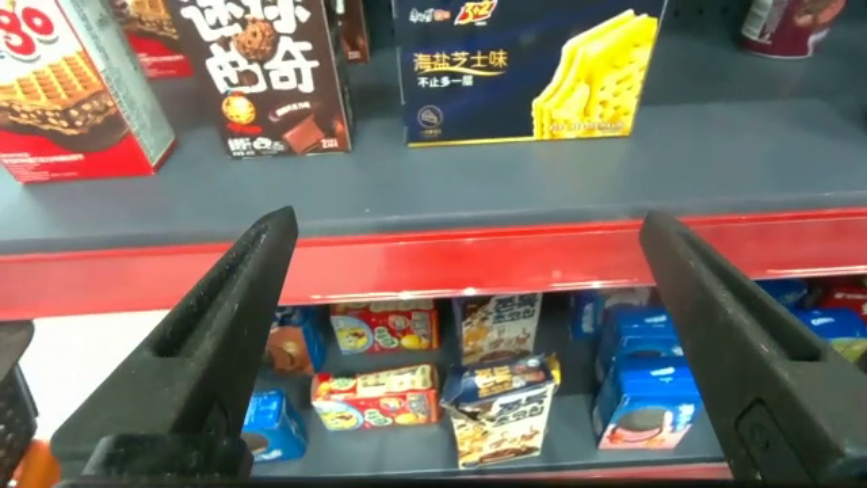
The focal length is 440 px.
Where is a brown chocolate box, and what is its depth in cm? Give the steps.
Position in the image: (260, 46)
Opposite edges: (198, 79), (343, 71)
Size in pixels = √((343 - 198)² + (79 - 71)²) = 145 px
Actual size ≈ 8.2 cm
Distance from the camera = focal length · actual size / size in pixels = 440 · 8.2 / 145 = 24.9 cm
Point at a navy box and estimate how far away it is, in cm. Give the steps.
Position in the image: (522, 69)
Opposite edges: (400, 73), (644, 73)
Size in pixels = 644 - 400 = 244 px
Actual size ≈ 15.0 cm
Distance from the camera = focal length · actual size / size in pixels = 440 · 15.0 / 244 = 27.0 cm
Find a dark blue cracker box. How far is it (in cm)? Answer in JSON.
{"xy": [272, 433], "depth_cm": 47.8}
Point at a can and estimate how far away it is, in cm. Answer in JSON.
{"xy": [787, 26], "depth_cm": 37.7}
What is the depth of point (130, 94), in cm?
27.0
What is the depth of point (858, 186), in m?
0.27
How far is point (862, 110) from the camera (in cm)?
33.1
